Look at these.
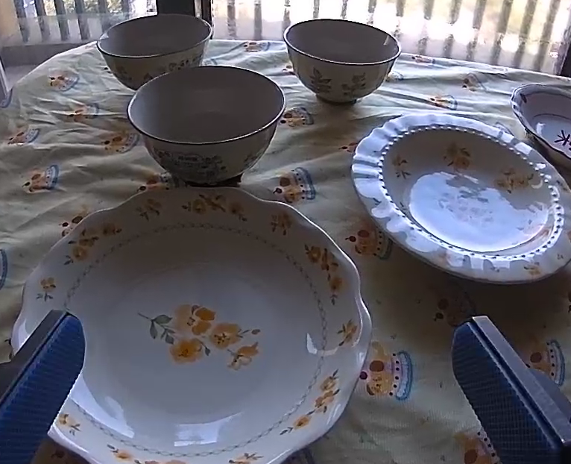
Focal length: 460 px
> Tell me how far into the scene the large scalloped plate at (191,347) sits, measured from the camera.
approx. 273 mm
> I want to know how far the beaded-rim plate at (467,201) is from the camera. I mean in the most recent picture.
approx. 375 mm
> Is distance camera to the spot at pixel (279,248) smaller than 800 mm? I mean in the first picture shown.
yes
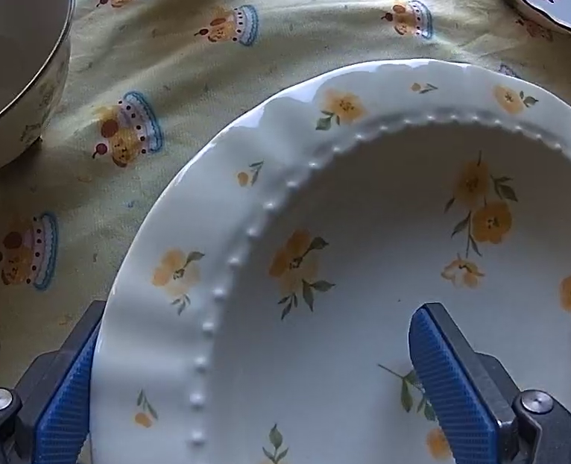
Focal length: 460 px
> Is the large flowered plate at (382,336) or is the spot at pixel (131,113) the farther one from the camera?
the spot at pixel (131,113)
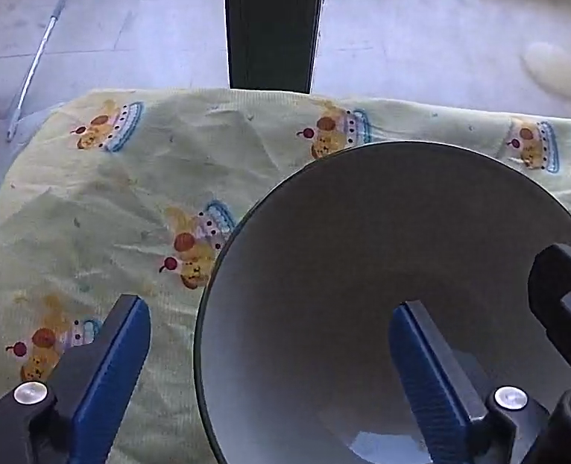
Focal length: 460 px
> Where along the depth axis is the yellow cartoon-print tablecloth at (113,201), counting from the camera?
approx. 192 mm
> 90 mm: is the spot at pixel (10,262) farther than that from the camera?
yes
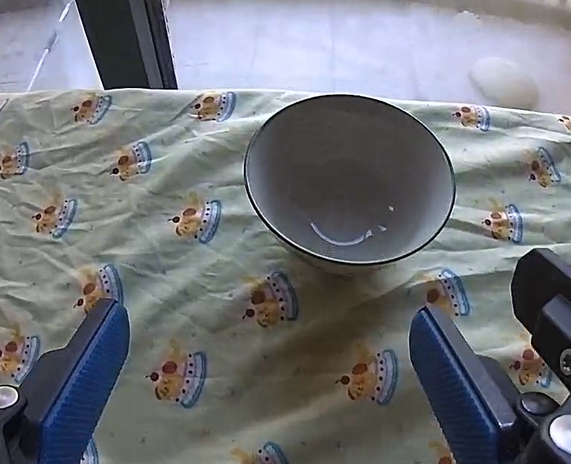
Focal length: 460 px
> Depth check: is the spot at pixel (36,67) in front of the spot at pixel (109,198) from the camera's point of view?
no
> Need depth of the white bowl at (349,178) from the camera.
approx. 305 mm
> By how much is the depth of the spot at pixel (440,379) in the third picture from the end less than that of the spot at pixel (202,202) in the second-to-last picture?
97 mm
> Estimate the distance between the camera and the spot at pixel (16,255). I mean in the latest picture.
approx. 303 mm
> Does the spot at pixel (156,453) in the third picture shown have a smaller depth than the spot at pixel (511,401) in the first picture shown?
no
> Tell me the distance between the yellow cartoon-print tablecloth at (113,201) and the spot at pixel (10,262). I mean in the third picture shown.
approx. 54 mm
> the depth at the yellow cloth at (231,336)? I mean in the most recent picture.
approx. 281 mm
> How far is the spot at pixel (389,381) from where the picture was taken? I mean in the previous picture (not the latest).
approx. 143 mm
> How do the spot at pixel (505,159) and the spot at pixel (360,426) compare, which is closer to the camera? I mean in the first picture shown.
the spot at pixel (360,426)
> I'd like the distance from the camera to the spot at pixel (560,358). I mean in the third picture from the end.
approx. 132 mm
